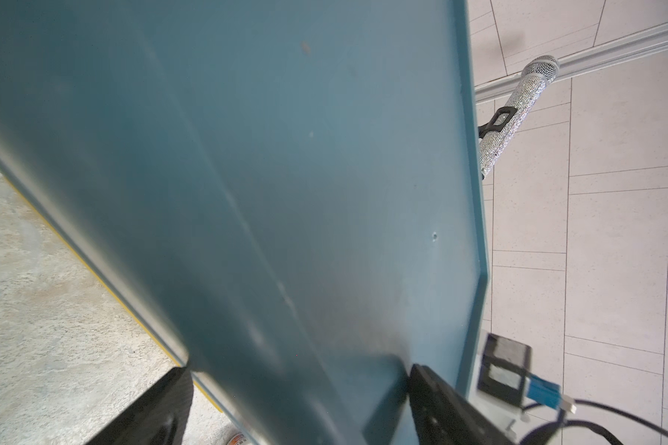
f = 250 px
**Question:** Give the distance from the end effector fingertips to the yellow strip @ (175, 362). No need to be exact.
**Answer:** 48 millimeters

